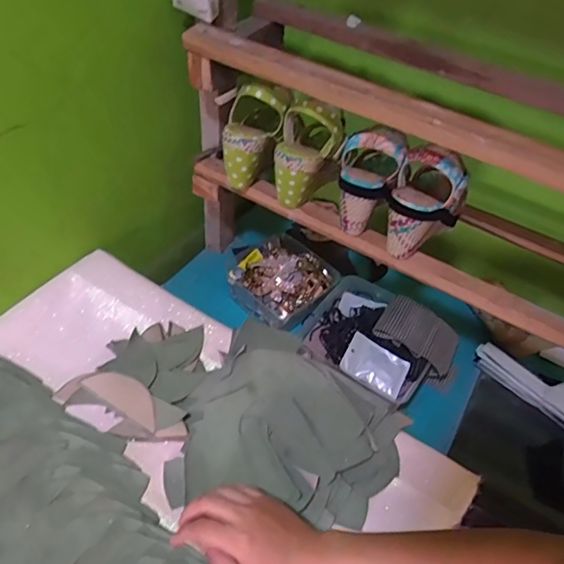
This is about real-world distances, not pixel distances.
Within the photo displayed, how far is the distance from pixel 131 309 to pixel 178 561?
1.079 feet

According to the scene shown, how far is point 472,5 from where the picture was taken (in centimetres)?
89.1

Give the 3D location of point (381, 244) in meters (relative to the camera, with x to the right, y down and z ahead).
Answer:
(0.136, -0.051, 0.659)

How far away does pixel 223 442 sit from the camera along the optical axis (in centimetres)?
53.7

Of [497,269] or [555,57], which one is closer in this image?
[555,57]

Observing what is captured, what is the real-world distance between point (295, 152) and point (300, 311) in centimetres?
29.4

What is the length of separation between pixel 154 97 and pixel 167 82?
0.102 feet

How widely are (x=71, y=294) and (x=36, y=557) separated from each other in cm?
33.9

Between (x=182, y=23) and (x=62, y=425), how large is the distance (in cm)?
55.4

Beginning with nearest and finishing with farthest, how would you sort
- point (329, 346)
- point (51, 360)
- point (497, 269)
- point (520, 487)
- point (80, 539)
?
1. point (80, 539)
2. point (51, 360)
3. point (329, 346)
4. point (497, 269)
5. point (520, 487)

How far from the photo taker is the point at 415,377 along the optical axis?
0.741 metres

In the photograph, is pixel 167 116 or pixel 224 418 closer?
pixel 224 418

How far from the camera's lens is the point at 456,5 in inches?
36.35

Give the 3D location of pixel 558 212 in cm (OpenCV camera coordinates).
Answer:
(47.2, -11.8, 82.1)

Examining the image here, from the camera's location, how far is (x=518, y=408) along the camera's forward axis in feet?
2.692

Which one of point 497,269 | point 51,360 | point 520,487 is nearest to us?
point 51,360

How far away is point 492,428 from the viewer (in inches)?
41.13

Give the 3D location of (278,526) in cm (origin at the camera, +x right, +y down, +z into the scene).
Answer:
(-0.3, 21.4, 42.2)

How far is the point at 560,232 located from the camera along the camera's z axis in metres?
0.845

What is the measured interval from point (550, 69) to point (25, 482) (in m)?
0.886

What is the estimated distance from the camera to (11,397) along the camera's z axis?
57.5cm

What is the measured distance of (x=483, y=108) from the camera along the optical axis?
30.33 inches
